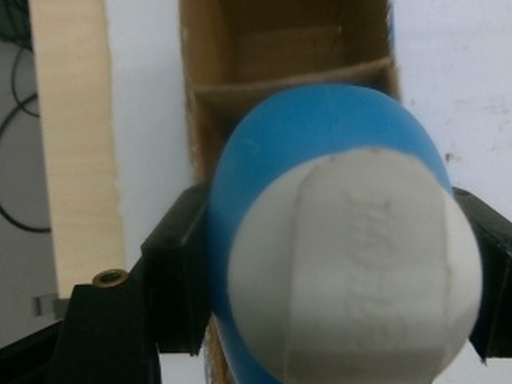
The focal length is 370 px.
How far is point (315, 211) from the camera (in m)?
0.06
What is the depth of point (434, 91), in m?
0.33
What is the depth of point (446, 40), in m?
0.33
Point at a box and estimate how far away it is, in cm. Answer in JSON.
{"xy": [273, 40], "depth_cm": 32.6}
